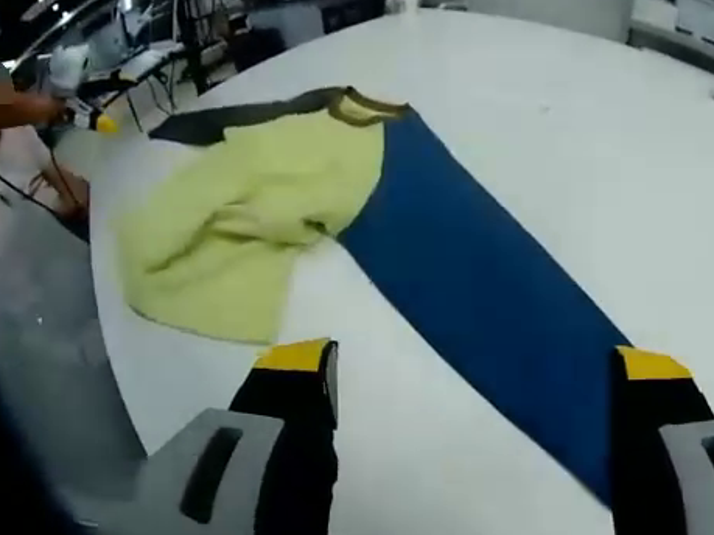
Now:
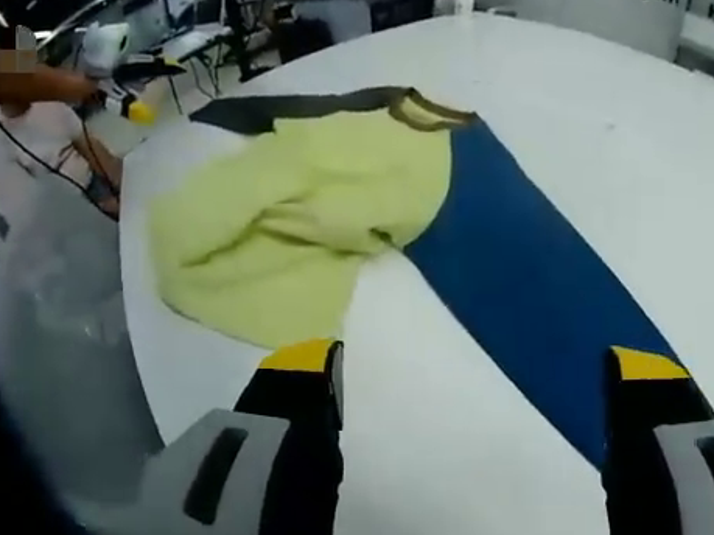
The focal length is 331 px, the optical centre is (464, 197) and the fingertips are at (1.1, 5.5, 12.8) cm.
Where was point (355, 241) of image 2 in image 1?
[292, 233]
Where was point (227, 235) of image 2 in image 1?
[180, 240]
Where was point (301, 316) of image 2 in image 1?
[248, 307]
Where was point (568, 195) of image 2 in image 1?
[498, 176]
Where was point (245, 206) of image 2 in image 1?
[198, 211]
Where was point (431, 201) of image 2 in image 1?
[363, 191]
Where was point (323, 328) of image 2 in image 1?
[268, 318]
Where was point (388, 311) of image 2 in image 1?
[323, 296]
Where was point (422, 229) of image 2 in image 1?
[353, 216]
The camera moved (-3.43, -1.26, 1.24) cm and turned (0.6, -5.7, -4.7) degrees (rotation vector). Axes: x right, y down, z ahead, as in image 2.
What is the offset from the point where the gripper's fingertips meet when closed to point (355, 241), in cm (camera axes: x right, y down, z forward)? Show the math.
In image 1: (292, 233)
Lens distortion: too large to triangulate
Estimated depth ~ 24.9 cm
Right of the camera ~ -8.6 cm
Down from the camera ~ 3.5 cm
From the fingertips = (right, down, depth) - fingertips = (-8.6, 3.5, 24.9) - (1.1, 5.5, 12.8) = (-9.7, -2.0, 12.1) cm
Would the fingertips close on that exact spot? no
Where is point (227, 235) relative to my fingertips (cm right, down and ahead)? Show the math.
In image 1: (180, 240)
Lens distortion: too large to triangulate
Estimated depth ~ 25.2 cm
Right of the camera ~ -22.3 cm
Down from the camera ~ 3.6 cm
From the fingertips = (right, down, depth) - fingertips = (-22.3, 3.6, 25.2) - (1.1, 5.5, 12.8) = (-23.4, -1.9, 12.4) cm
Would the fingertips close on that exact spot? no
